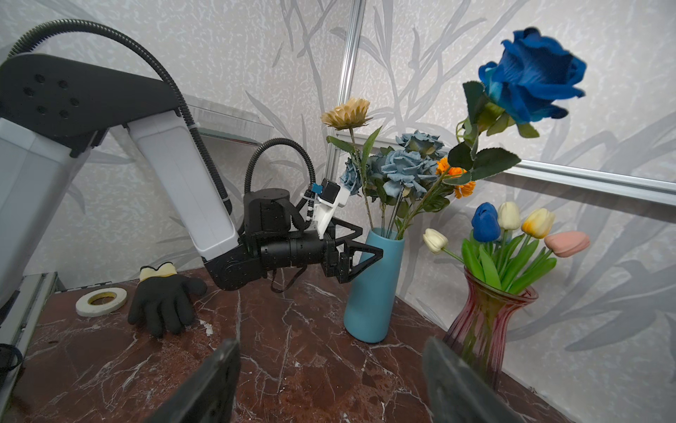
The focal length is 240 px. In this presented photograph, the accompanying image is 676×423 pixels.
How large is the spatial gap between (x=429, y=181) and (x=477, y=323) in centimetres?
22.5

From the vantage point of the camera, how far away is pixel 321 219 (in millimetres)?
416

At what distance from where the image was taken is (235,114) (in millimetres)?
660

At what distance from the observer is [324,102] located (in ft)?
2.691

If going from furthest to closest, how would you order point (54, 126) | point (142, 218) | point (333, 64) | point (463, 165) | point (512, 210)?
1. point (333, 64)
2. point (142, 218)
3. point (512, 210)
4. point (463, 165)
5. point (54, 126)

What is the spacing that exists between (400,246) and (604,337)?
382 millimetres

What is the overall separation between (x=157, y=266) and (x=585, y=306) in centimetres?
96.9

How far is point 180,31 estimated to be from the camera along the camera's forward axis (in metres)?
0.536

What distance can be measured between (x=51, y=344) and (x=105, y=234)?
0.255 m

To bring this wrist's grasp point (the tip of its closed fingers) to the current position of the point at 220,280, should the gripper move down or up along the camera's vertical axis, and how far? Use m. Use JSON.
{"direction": "down", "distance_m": 0.039}

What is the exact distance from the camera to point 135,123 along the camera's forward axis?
245 millimetres

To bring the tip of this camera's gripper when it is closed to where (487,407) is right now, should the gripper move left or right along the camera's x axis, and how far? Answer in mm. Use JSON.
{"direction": "right", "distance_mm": 40}

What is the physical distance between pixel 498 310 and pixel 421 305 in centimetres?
33.6

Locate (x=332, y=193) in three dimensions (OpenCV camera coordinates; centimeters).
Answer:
(0.4, -2.9, 39.5)

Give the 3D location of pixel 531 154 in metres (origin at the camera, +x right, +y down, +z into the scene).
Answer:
(0.412, -0.112, 0.485)

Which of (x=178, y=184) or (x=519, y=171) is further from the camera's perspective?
(x=519, y=171)

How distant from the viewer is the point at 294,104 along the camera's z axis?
29.87 inches

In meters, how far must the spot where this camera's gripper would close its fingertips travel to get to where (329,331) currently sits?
0.455

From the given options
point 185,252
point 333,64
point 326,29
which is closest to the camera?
point 185,252

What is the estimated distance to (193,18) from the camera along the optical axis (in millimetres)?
543

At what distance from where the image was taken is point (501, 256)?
0.389 metres

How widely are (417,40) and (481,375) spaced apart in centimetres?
73.2

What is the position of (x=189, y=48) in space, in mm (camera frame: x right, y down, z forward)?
(-329, -359, 554)

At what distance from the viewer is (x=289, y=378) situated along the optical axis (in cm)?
39.8

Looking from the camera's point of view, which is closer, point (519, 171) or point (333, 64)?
point (519, 171)

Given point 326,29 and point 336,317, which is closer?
point 336,317

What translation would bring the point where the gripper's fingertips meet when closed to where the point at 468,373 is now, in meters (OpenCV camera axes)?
(0.042, -0.005, -0.023)
